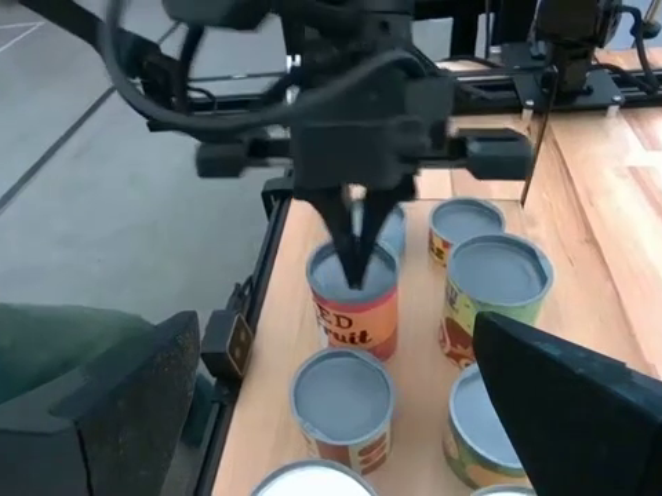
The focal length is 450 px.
| the spot at pixel 476,407 compared to the spot at pixel 439,346, nearer | the spot at pixel 476,407 |
| the spot at pixel 21,105 range from camera | 2876 mm |
| camera-to-spot at pixel 221,354 distance | 361 mm |
